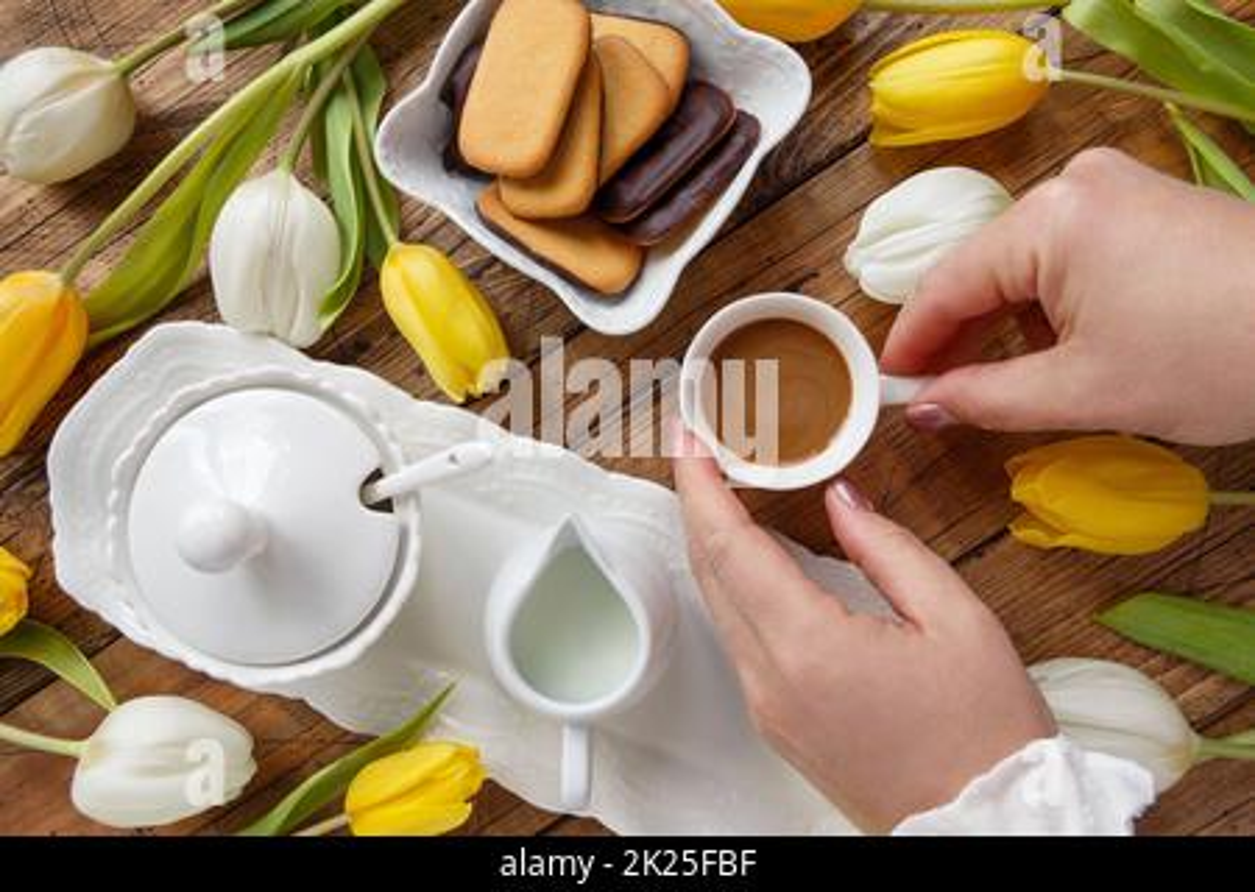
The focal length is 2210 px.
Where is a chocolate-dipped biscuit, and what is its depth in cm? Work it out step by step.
Location: (698, 185)
Endpoints: (637, 243), (759, 126)
Span in the image = √((759 − 637)² + (243 − 126)²) = 169 px
Actual span ≈ 5.7 cm
Distance from the camera = focal length × actual span / span in the image = 2210 × 5.7 / 169 = 74.5 cm
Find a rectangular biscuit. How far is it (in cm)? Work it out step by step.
Location: (567, 160)
Endpoints: (536, 218), (601, 68)
Span in the image = √((601 − 536)² + (218 − 68)²) = 163 px
Actual span ≈ 5.4 cm
Distance from the camera = focal length × actual span / span in the image = 2210 × 5.4 / 163 = 73.2 cm
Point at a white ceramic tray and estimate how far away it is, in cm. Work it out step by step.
Location: (444, 609)
Endpoints: (85, 400), (846, 826)
Span in the image = √((846 − 85)² + (826 − 400)²) = 872 px
Actual span ≈ 30.9 cm
Distance from the camera = focal length × actual span / span in the image = 2210 × 30.9 / 872 = 78.3 cm
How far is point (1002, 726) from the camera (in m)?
0.685
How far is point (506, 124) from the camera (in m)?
0.734
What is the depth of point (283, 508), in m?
0.685
